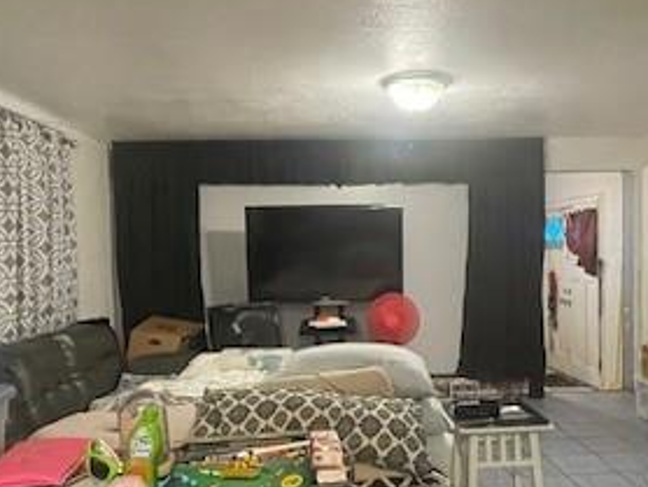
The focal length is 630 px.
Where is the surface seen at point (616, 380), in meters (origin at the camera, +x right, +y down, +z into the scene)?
(2.58, 1.21, 5.32)

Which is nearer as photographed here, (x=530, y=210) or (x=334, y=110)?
(x=334, y=110)

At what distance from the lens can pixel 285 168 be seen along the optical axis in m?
5.05

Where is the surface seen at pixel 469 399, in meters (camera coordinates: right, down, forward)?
(0.57, 0.60, 2.35)

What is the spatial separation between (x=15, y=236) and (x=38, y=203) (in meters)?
0.36

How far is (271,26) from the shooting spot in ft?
7.69

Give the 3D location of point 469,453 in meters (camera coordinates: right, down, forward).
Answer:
(0.51, 0.72, 2.09)

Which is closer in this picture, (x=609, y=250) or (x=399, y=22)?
(x=399, y=22)

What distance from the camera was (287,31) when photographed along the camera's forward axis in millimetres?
2394

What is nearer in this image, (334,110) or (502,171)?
(334,110)

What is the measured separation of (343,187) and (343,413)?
339cm

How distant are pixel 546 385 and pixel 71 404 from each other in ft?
13.4

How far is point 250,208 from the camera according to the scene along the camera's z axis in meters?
4.94

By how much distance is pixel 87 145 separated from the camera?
4665 millimetres

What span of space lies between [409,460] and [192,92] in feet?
7.55

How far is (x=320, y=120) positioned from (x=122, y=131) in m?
1.51

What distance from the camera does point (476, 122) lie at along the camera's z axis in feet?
14.3

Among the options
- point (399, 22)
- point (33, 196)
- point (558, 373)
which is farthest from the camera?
point (558, 373)

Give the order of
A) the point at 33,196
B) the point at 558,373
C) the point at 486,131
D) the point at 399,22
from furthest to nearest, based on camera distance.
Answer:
1. the point at 558,373
2. the point at 486,131
3. the point at 33,196
4. the point at 399,22

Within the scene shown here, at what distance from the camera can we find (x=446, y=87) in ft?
10.6

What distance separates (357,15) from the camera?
2.21 meters

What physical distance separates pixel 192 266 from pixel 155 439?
407 centimetres

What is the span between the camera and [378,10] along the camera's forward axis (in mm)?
2162
